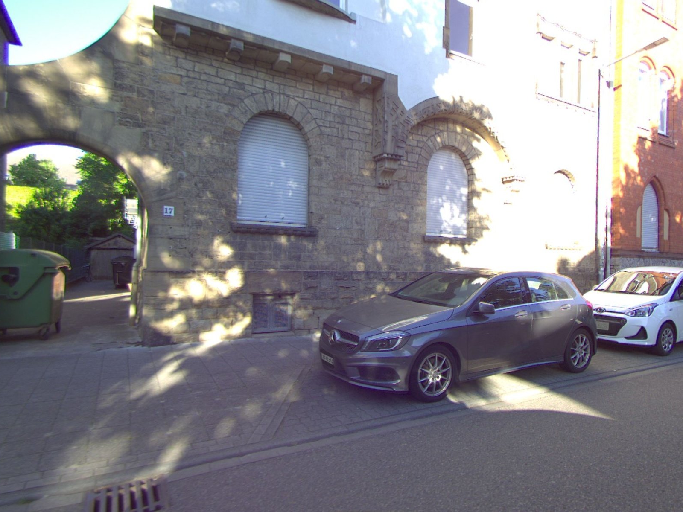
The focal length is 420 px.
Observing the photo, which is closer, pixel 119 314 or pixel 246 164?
pixel 246 164

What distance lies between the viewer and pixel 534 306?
17.8ft

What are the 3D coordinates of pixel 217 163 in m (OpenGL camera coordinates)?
(-2.08, 1.51, -7.28)

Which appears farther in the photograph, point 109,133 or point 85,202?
point 85,202

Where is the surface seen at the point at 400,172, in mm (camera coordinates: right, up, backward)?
(1273, 1736, -8996)

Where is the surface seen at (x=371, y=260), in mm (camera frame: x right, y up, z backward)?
(626, -96, -8667)

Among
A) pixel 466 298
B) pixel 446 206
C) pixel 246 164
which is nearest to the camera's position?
pixel 466 298

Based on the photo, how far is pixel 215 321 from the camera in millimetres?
7277

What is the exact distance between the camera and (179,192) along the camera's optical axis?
702 cm

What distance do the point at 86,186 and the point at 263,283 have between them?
104 ft

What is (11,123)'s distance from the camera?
19.9ft

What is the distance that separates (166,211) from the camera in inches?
273

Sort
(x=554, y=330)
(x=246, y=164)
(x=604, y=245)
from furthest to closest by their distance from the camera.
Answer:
(x=604, y=245) → (x=246, y=164) → (x=554, y=330)

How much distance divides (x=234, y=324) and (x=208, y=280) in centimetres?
85

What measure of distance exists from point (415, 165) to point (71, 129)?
20.5 ft

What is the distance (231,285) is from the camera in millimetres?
7353

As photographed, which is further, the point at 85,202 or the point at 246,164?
the point at 85,202

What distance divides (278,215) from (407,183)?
9.70 ft

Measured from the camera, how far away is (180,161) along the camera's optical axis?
7058mm

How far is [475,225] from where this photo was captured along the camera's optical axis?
33.0ft

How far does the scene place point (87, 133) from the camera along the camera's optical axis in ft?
21.2

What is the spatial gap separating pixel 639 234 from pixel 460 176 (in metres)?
7.69

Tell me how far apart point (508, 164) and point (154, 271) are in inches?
319
